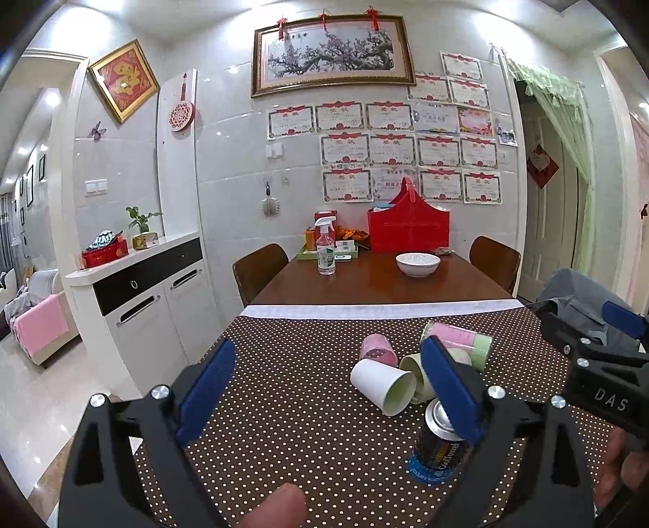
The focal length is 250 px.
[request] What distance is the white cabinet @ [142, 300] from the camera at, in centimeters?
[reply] 99.5
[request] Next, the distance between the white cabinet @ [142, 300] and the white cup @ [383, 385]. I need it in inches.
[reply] 47.6
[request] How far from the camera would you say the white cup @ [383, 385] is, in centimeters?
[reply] 31.8
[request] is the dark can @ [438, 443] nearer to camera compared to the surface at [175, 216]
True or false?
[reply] true
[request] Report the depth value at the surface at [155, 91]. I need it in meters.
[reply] 1.167
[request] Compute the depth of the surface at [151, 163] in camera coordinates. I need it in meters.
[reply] 1.350
